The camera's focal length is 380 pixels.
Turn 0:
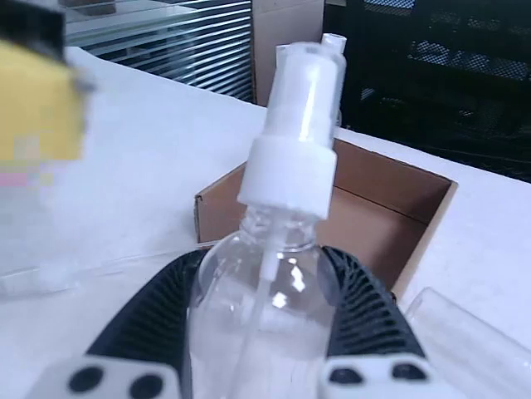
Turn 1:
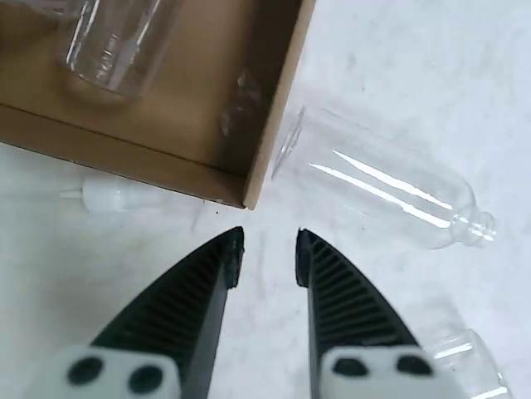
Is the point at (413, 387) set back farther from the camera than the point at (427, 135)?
Nope.
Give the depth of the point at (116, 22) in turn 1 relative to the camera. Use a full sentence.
The estimated depth of the point at (116, 22) in turn 1 from the camera is 7.2 inches.
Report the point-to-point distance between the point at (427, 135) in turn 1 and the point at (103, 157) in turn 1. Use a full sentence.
The estimated distance from the point at (103, 157) in turn 1 to the point at (427, 135) in turn 1 is 6.3 inches.
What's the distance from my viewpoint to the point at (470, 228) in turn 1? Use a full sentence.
The point at (470, 228) in turn 1 appears at a camera distance of 8.2 inches.
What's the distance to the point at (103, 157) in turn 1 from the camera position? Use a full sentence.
The camera depth at the point at (103, 157) in turn 1 is 6.6 inches.
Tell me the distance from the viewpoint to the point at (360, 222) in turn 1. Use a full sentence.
The distance between the camera and the point at (360, 222) in turn 1 comes out to 8.3 inches.
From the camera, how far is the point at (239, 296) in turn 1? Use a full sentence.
The estimated depth of the point at (239, 296) in turn 1 from the camera is 9.1 inches.
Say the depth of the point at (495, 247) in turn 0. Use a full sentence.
The point at (495, 247) in turn 0 sits 12.6 inches from the camera.
